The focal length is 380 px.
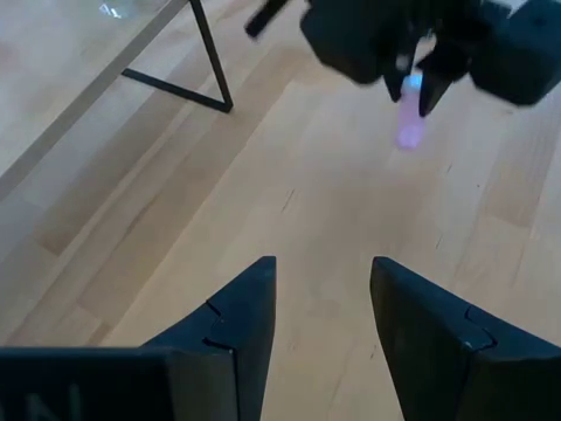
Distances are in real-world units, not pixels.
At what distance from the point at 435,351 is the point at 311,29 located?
0.588 feet

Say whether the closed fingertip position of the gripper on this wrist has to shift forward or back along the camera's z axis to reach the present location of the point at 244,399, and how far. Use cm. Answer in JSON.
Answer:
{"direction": "back", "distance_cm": 3.7}

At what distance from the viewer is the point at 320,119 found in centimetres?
40.9

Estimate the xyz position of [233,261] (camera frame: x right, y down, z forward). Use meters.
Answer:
(-0.043, 0.046, 0.343)

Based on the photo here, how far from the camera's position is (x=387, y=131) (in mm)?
393

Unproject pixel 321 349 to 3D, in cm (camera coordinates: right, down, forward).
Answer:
(3.3, 11.1, 30.0)

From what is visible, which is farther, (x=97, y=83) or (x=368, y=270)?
(x=368, y=270)

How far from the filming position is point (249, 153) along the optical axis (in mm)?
397

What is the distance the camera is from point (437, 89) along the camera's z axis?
0.264m

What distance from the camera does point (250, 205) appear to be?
0.368 m

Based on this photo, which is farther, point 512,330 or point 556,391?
point 512,330

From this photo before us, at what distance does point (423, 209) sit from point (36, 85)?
1.061ft

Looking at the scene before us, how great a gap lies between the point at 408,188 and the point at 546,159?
13.8 cm

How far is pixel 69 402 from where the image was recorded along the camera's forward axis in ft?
0.118

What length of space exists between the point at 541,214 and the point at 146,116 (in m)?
0.417

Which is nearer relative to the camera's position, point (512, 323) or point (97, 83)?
point (97, 83)

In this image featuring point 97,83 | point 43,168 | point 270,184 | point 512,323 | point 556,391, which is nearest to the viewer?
point 556,391

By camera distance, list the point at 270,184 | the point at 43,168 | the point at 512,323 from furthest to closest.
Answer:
the point at 43,168 > the point at 270,184 > the point at 512,323

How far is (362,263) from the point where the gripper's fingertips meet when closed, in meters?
0.229

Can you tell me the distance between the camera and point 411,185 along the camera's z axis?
1.182 ft

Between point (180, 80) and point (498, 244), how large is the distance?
0.388 meters

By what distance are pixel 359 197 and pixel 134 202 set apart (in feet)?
0.730

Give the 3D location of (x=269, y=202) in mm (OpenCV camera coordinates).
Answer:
(-11, -7, 367)

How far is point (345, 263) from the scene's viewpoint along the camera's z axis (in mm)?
331

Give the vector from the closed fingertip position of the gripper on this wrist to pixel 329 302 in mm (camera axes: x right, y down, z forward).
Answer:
(28, 57, 208)

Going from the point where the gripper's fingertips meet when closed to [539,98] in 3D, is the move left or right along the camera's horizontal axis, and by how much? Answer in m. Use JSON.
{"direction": "right", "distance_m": 0.118}

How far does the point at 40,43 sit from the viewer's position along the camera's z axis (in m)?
0.283
